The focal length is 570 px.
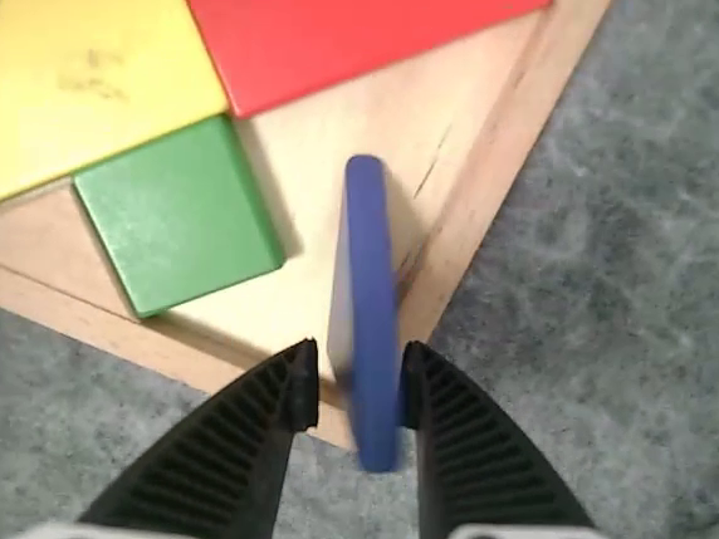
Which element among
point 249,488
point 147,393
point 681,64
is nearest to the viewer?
point 249,488

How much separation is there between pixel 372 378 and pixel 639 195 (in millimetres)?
79

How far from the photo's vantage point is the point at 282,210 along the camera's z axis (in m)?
0.13

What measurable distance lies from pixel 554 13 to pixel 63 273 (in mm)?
122

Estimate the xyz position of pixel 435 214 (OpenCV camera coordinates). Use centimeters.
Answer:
(1.8, -1.3, 13.2)

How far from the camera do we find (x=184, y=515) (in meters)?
0.08

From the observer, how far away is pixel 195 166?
0.12m

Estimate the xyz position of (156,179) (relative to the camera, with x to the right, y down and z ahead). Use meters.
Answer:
(-0.044, -0.020, 0.123)

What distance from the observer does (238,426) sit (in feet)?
0.32

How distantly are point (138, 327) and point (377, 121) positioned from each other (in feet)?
0.24

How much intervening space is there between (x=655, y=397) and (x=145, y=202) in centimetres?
13.6

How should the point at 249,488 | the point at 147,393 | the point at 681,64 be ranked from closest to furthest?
1. the point at 249,488
2. the point at 681,64
3. the point at 147,393

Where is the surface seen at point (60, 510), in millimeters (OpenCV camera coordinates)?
(-82, 67, 156)

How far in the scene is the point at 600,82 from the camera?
0.424 feet

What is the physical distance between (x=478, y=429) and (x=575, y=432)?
68mm

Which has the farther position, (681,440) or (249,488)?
(681,440)

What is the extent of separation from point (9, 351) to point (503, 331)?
12.7cm

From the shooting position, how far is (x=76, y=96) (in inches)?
4.71

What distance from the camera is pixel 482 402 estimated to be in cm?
10.5

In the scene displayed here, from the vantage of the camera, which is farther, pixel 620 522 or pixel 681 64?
pixel 620 522

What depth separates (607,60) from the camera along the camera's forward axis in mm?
128

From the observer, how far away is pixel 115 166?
0.12 metres
